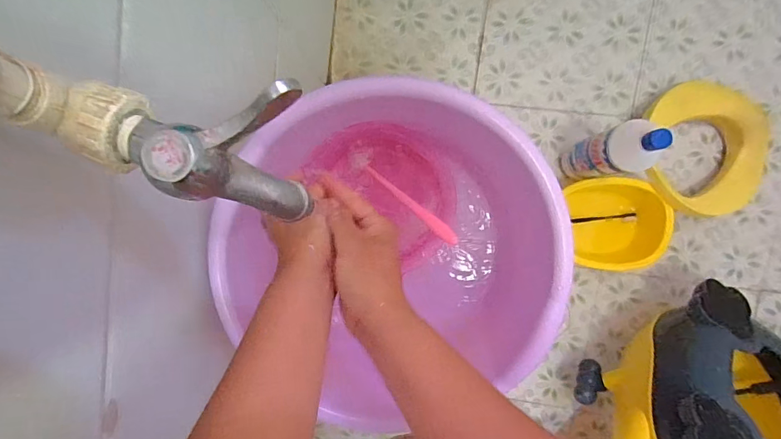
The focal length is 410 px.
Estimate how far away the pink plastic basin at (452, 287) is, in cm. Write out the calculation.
Edge pixels: (206, 254), (573, 254)
True size ≈ 40.4 cm
Size in the image = 573 − 206 = 367 px
Distance from the camera = focal length × true size / size in the image = 410 × 40.4 / 367 = 45.1 cm
